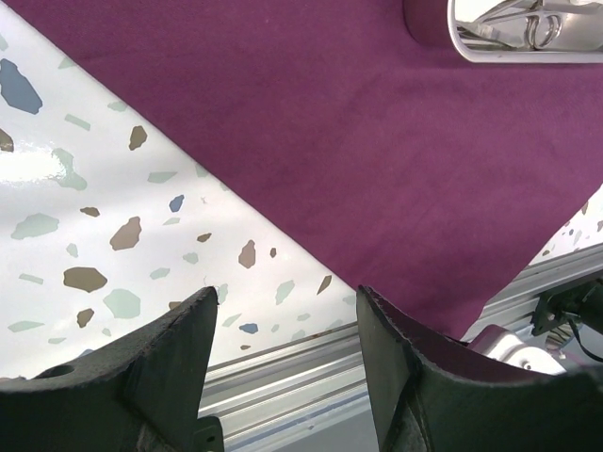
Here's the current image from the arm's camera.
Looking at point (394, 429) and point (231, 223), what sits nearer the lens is point (394, 429).
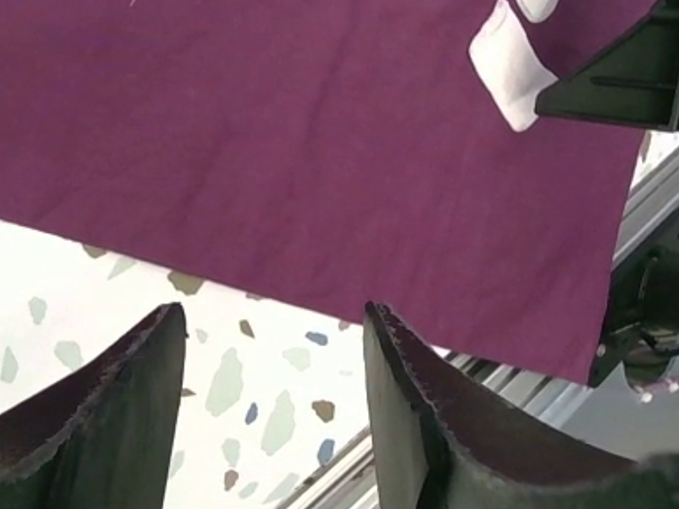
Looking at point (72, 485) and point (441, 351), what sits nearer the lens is point (72, 485).
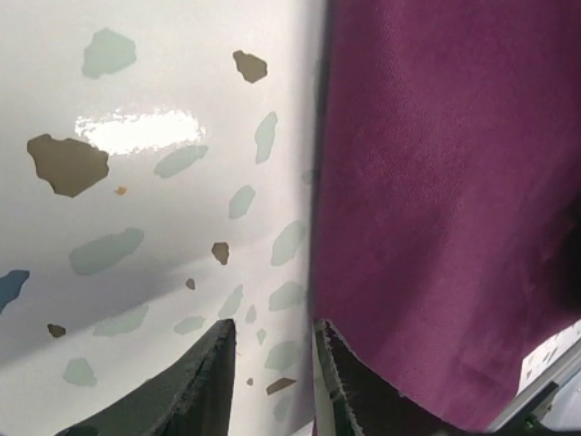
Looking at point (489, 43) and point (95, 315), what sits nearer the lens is point (95, 315).
